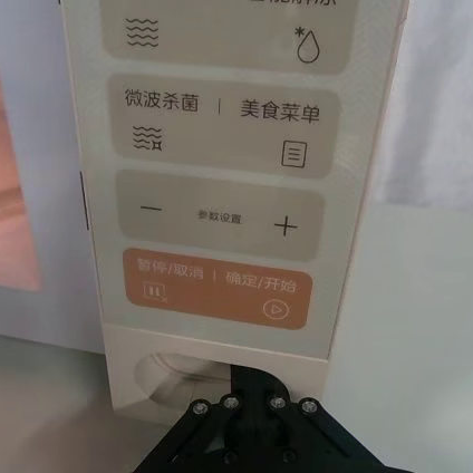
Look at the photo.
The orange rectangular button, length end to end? 6 cm.
